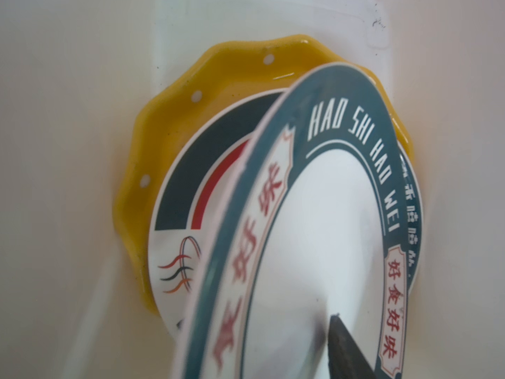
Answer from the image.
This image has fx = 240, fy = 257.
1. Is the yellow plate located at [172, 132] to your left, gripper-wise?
yes
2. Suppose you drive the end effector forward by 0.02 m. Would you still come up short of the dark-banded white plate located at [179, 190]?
yes
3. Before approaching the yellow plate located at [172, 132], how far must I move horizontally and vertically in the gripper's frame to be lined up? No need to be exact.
left 3 in, then up 2 in
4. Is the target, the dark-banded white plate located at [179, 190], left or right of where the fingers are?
left
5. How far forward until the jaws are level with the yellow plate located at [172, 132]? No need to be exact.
about 3 in
